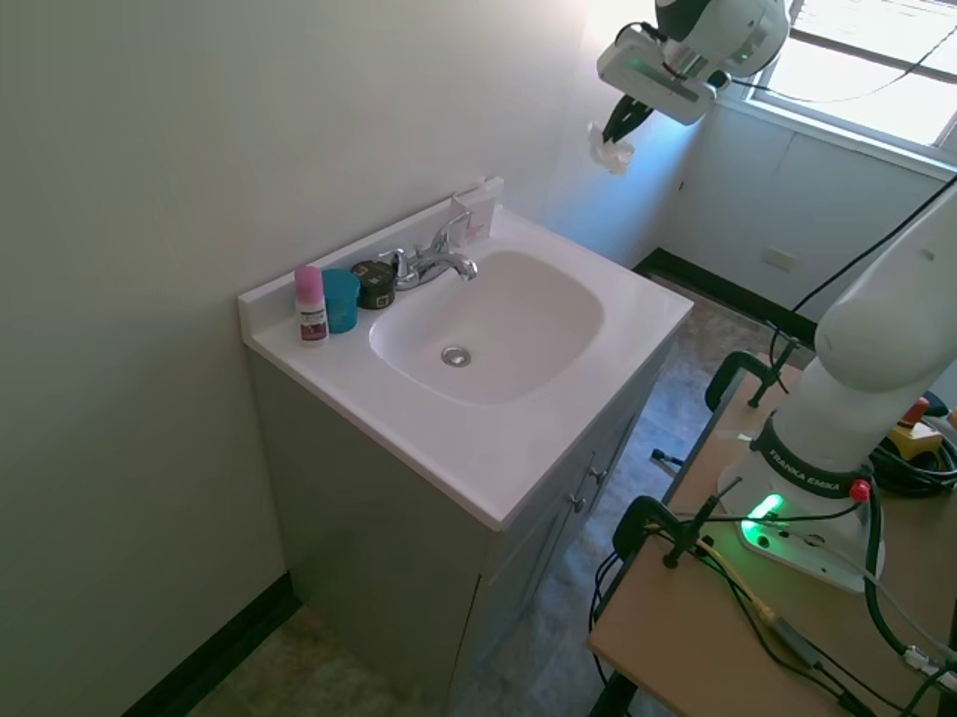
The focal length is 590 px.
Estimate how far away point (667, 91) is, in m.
0.941
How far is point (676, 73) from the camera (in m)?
0.890
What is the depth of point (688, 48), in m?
0.775
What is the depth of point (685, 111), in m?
0.971
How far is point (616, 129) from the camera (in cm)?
100.9
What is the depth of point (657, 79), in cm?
92.6
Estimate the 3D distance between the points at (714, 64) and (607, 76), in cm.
17.7
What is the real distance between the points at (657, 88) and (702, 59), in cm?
15.2
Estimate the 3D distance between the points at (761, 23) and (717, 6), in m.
0.072
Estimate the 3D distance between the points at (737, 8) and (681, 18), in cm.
7.3
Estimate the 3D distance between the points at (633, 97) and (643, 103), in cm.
2.2
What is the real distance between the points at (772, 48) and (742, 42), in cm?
4.4
